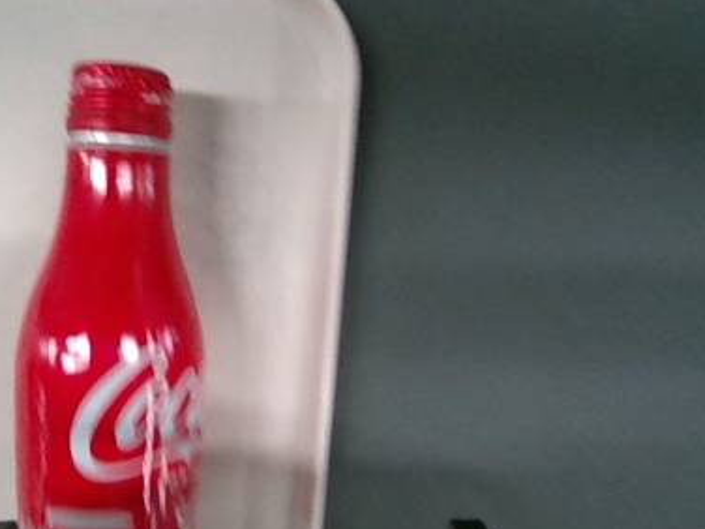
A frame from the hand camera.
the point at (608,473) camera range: 10in.
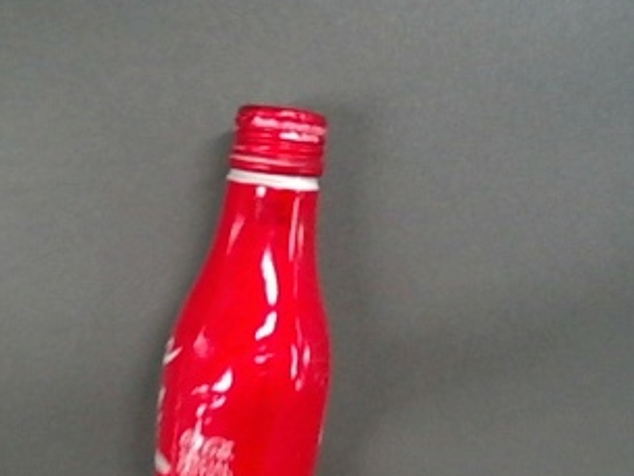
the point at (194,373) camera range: 9in.
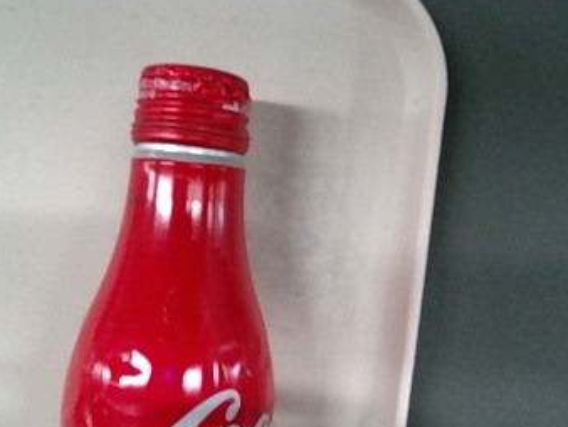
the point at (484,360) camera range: 8in.
